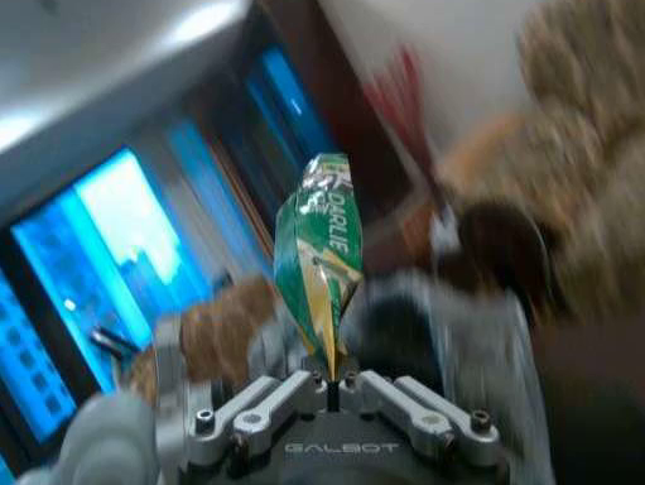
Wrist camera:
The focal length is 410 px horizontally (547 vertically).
Find the distance between the spot at (285, 53) and the camera. Give it in m. 2.82 m
Find the distance between the spot at (230, 66) and the camera. Give it in m. 3.38 m
Find the distance between the spot at (11, 0) and the camera. Give it in m. 2.10 m
